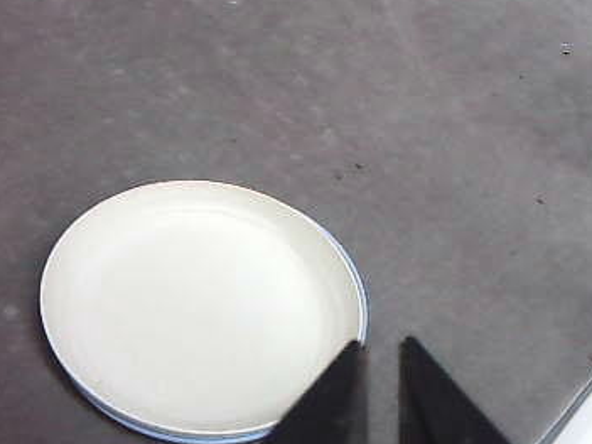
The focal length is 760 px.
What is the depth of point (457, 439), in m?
0.089
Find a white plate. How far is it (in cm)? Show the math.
Pixel: (199, 303)
Endpoints: (92, 402), (293, 208)
Span in pixels = sqrt((293 - 92)^2 + (402 - 208)^2) = 279 px
Actual span: about 19.7 cm
Distance from the camera = focal length * actual span / span in pixels = 760 * 19.7 / 279 = 53.7 cm
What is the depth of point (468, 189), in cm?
67.3
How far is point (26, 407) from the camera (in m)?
0.449
